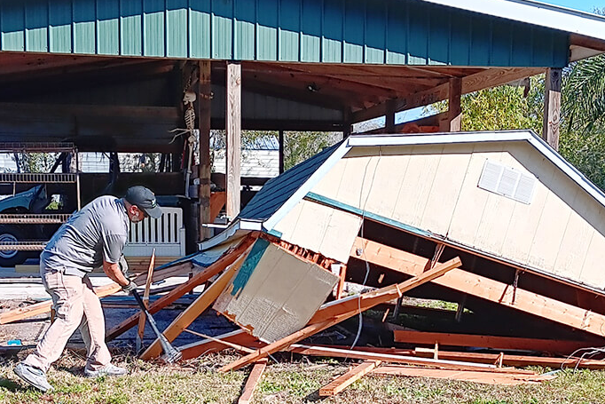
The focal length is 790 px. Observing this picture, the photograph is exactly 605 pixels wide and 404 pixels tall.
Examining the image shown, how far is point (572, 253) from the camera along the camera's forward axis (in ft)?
20.4

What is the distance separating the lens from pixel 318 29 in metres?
8.96

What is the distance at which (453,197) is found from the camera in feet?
20.1

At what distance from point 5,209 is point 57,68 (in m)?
2.50

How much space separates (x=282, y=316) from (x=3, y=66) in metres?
7.16

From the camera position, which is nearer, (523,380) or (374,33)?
(523,380)

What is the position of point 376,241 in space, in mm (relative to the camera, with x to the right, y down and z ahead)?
(613, 320, 6577)

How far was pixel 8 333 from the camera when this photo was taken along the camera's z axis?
7405 millimetres

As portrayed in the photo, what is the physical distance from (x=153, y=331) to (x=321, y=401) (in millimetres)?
1895

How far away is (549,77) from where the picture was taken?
9507 millimetres

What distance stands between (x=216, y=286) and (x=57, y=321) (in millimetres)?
1209

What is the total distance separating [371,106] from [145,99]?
440 cm

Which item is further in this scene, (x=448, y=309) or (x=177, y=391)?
(x=448, y=309)

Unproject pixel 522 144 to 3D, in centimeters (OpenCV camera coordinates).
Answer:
(173, -46, 623)

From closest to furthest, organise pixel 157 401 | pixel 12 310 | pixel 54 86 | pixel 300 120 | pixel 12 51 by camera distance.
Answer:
pixel 157 401 < pixel 12 310 < pixel 12 51 < pixel 54 86 < pixel 300 120

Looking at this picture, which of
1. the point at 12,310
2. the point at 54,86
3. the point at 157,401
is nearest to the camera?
the point at 157,401

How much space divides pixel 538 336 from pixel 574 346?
450mm

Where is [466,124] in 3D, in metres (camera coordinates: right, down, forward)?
(3.65, -1.73, 17.58)

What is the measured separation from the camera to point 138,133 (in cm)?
1323

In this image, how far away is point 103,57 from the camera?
906cm

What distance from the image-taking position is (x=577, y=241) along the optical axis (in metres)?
6.23

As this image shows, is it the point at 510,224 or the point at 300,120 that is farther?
the point at 300,120

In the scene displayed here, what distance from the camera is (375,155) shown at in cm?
605
